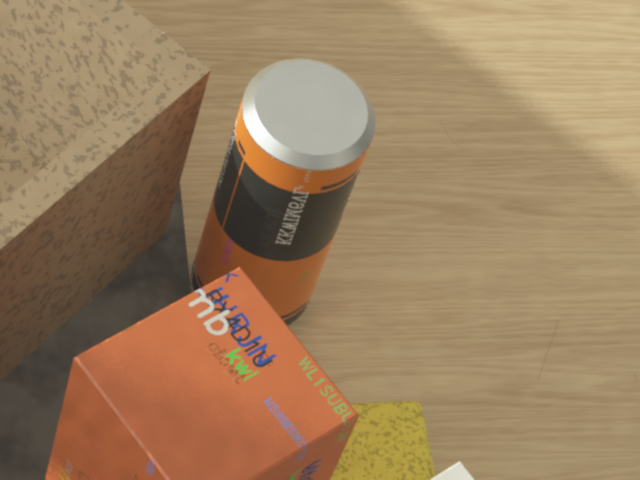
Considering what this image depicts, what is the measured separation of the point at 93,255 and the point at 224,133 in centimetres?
12.5

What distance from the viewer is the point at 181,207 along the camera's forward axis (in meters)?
1.03

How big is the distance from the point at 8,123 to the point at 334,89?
181 mm

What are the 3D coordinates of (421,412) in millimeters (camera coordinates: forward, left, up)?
(957, -42, -71)

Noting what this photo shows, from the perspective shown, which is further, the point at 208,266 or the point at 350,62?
the point at 350,62

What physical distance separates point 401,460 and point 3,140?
0.769 feet

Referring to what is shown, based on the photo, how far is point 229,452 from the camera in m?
0.77

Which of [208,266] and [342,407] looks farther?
[208,266]

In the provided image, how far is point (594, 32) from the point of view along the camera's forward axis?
3.736 feet

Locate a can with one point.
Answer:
(286, 181)

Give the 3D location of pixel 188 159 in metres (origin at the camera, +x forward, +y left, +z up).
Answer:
(1.049, 0.059, 0.036)

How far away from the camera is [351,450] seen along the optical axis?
3.080ft

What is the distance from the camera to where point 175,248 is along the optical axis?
1021mm

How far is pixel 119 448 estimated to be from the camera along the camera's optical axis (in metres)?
0.78

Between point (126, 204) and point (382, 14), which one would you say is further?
point (382, 14)

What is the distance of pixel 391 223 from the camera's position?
3.454ft

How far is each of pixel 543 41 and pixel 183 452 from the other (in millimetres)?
427

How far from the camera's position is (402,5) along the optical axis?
112.3 centimetres
